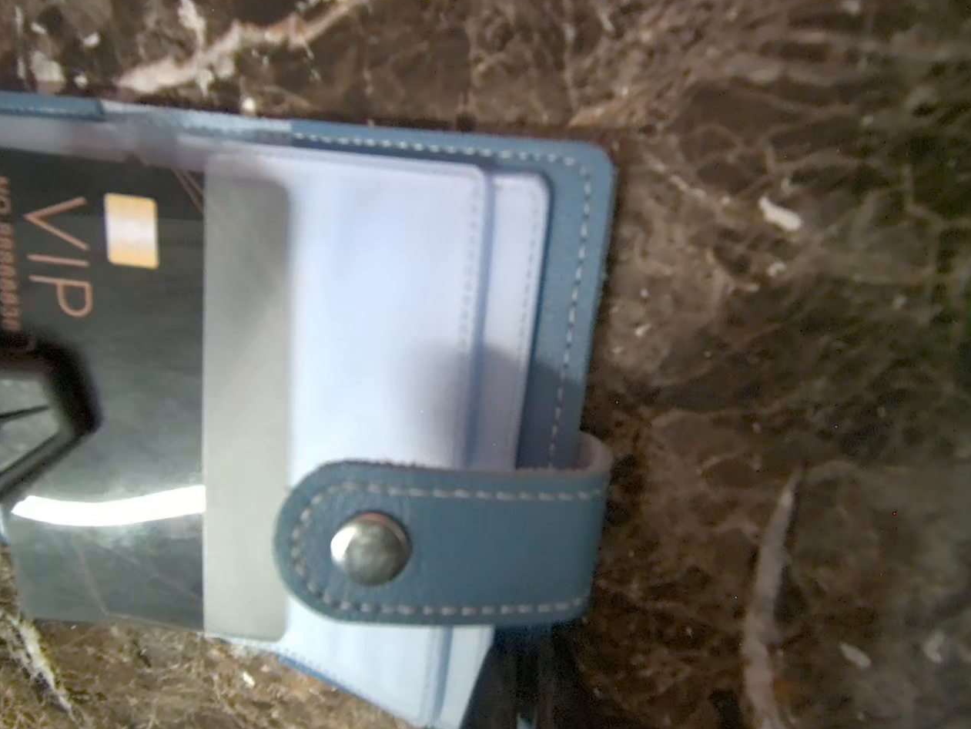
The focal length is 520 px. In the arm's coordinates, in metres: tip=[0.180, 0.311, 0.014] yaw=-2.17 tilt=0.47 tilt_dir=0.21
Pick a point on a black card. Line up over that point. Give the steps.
Black card: at (53, 253)
Going straight down, the gripper lands at: (524, 655)
Error right in the picture ≈ -0.085 m
Error up in the picture ≈ 0.070 m
Picture right, in the arm's axes = (cos(yaw), sin(yaw)) = (cos(-2.17), sin(-2.17)) = (-0.564, -0.826)
Picture up, in the arm's axes = (-sin(yaw), cos(yaw)) = (0.826, -0.564)
Move = error right · picture right + error up · picture up = -0.085 · (-0.564, -0.826) + 0.070 · (0.826, -0.564) = (0.106, 0.031) m
Goal = tip + move = (0.180, 0.311) + (0.106, 0.031) = (0.286, 0.342) m
Distance to move = √(0.106² + 0.031²) = 0.110 m
Lined up to begin with (within 0.02 m)? 0.110 ≥ 0.02, so no
